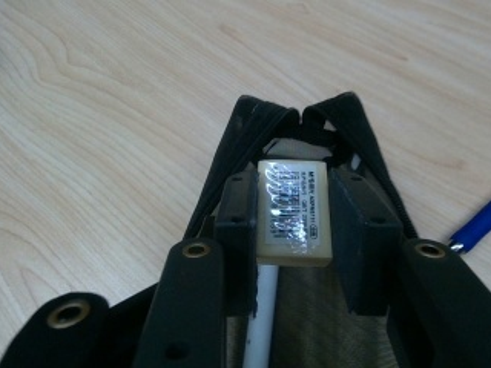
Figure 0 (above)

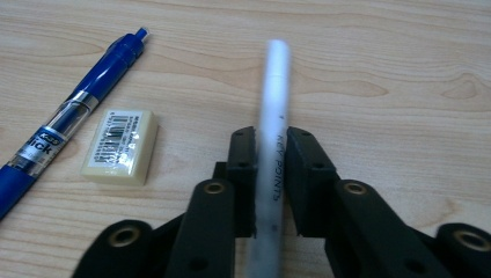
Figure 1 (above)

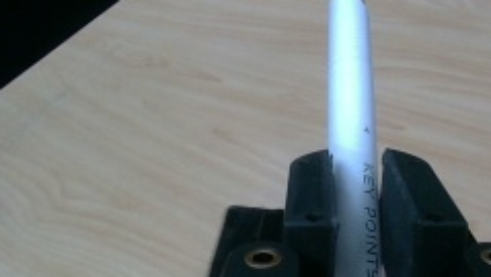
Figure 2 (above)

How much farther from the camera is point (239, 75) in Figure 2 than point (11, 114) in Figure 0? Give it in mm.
163 mm.
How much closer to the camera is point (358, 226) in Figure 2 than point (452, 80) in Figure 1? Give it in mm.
44 mm.
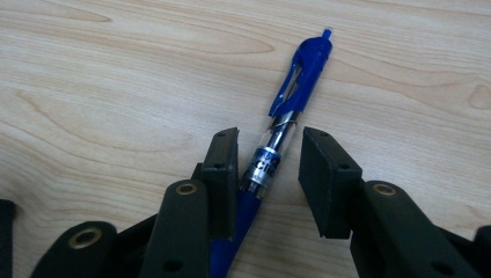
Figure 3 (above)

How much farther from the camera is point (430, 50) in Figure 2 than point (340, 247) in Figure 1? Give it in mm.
306 mm.
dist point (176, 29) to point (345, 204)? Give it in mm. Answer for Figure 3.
About 128 mm.
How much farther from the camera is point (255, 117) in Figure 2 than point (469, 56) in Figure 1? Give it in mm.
228 mm.
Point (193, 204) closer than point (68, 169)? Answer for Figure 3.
Yes.
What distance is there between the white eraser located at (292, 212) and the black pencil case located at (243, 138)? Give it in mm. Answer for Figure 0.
About 64 mm.
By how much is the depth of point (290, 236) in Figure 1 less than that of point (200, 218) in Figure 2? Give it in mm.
234 mm.
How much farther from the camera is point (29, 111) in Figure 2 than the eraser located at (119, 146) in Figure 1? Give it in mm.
371 mm.
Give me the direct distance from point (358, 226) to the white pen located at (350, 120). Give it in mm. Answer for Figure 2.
About 40 mm.
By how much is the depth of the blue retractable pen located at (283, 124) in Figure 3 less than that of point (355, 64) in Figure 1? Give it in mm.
48 mm.
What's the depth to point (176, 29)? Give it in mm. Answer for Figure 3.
About 144 mm.
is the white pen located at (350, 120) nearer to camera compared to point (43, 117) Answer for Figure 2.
Yes.
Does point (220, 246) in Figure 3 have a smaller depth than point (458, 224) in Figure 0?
Yes.
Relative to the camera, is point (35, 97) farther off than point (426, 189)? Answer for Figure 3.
Yes.
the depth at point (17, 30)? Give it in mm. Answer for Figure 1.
About 157 mm.
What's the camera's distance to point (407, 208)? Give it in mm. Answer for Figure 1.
About 105 mm.
